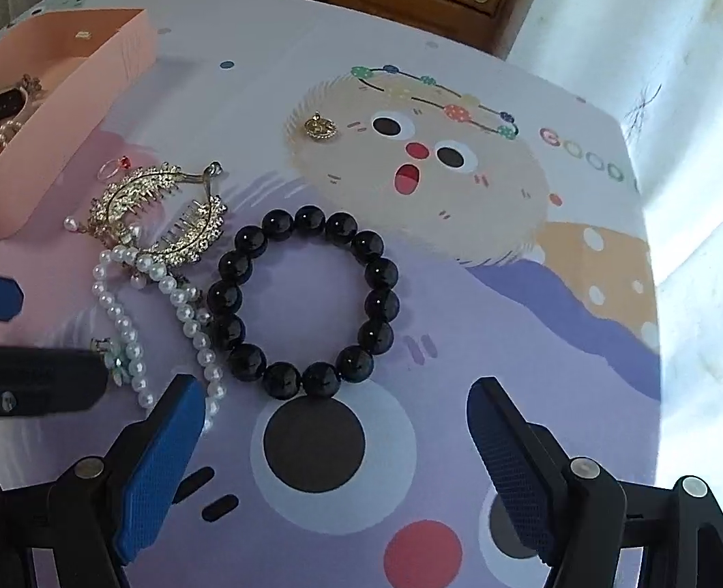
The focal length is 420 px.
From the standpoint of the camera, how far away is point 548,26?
38.5 centimetres

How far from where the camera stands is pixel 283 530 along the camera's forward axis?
0.14 meters

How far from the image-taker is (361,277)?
20.3 centimetres

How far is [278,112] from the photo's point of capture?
0.25 metres

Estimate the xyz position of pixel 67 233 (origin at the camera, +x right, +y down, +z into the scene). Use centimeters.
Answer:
(-15.7, -3.1, 18.2)

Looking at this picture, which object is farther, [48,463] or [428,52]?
[428,52]

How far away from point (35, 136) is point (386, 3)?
31.18 inches

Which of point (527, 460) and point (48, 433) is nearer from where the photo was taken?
point (527, 460)

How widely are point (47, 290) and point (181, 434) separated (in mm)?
140

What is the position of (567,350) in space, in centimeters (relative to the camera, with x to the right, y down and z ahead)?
(11.2, 3.1, 20.6)

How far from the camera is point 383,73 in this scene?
0.29 m

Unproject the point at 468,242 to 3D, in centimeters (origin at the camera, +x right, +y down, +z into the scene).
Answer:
(5.9, -2.8, 22.6)

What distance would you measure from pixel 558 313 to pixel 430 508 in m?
0.13

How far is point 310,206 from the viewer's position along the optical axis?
7.93 inches

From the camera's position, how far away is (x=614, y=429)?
0.620ft

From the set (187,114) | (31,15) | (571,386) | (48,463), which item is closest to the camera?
(48,463)

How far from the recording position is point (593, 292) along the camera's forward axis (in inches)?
8.97

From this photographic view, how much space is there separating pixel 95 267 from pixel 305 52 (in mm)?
227

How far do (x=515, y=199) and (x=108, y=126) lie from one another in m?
0.27

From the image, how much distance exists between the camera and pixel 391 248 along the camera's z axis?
21.4cm

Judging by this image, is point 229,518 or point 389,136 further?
point 389,136

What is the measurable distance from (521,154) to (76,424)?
1.029 feet

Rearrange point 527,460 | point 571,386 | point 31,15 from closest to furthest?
1. point 527,460
2. point 571,386
3. point 31,15
